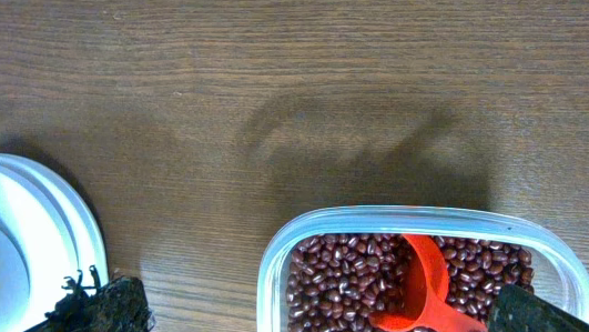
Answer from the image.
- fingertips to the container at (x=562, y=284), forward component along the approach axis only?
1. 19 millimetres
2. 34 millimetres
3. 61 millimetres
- 3
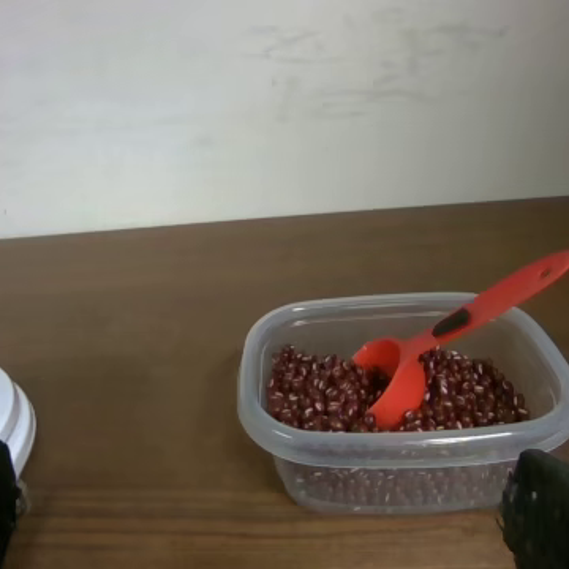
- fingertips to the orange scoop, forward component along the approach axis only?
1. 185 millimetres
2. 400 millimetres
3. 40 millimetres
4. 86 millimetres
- 1
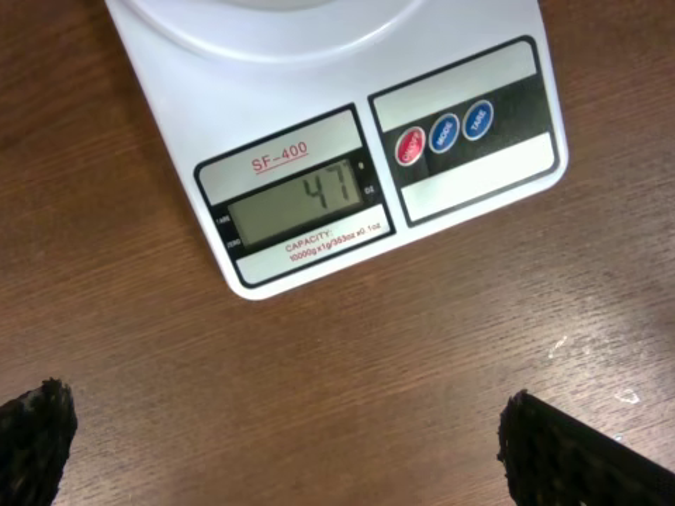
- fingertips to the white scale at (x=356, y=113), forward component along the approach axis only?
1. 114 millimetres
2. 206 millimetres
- 1
